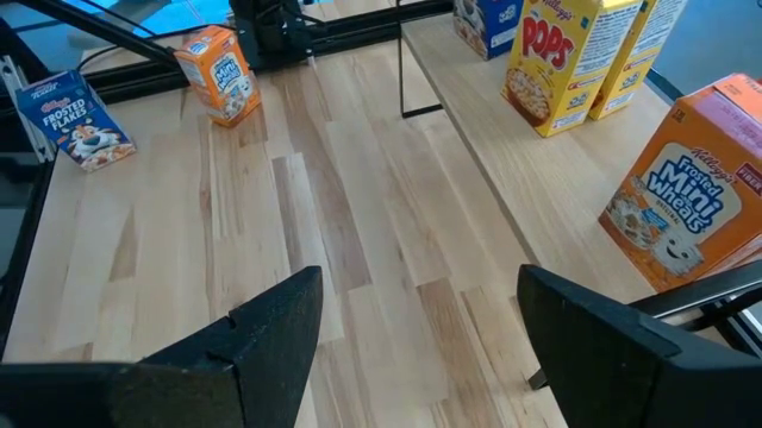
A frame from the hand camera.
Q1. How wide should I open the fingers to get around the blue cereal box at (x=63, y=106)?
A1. roughly 85 mm

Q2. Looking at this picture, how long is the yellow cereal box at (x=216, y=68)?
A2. My estimate is 129 mm.

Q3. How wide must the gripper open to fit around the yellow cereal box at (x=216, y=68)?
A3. I'd estimate 84 mm.

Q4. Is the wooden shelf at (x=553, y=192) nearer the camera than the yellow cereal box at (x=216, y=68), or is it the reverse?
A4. The wooden shelf, by the look of it.

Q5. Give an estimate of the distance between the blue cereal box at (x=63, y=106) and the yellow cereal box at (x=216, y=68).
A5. 192 mm

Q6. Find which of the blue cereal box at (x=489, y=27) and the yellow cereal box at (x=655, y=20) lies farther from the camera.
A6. The blue cereal box is further away.

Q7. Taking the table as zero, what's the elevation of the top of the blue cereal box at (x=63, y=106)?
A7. Its top is 125 mm up.

